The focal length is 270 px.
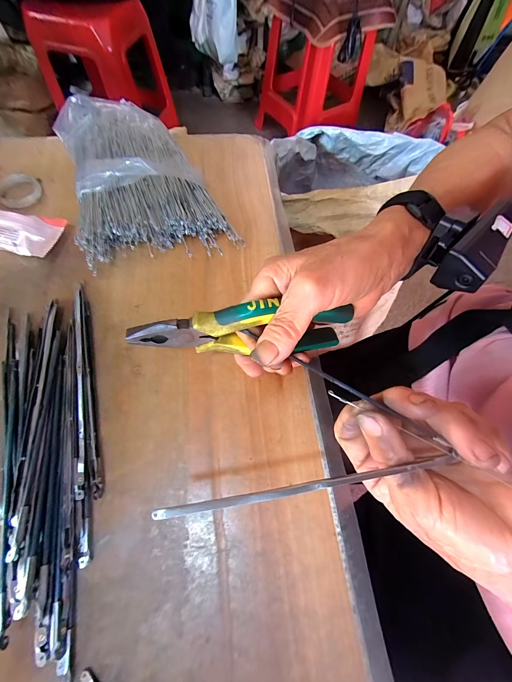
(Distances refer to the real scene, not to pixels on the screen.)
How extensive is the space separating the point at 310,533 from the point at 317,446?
5.9cm

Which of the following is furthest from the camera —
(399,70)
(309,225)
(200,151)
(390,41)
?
(390,41)

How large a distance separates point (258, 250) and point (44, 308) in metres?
0.219

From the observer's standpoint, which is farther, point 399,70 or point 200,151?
point 399,70

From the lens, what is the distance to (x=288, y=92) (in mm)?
1506

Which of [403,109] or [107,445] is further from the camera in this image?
[403,109]

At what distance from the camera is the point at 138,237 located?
0.926 ft

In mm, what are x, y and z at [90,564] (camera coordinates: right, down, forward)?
(-111, 151, 179)

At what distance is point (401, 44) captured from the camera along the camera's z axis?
1509 millimetres

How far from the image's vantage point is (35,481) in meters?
0.181

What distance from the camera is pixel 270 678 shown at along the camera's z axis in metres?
0.163

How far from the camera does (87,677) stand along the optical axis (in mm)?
157

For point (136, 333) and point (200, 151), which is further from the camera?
point (200, 151)

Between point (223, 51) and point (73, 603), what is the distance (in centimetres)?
192.2

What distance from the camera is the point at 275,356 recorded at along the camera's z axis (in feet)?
0.565

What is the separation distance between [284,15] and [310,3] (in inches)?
6.30

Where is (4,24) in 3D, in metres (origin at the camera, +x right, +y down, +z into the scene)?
(-1.119, -1.412, 1.186)

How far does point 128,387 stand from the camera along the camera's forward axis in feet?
0.753

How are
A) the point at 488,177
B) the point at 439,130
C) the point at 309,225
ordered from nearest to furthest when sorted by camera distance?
1. the point at 488,177
2. the point at 309,225
3. the point at 439,130

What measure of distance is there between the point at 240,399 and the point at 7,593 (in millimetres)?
181

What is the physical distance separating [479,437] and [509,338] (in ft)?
0.459

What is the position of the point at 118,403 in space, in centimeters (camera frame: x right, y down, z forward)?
(-11.5, 5.3, 22.3)

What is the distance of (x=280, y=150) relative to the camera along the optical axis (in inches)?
21.57
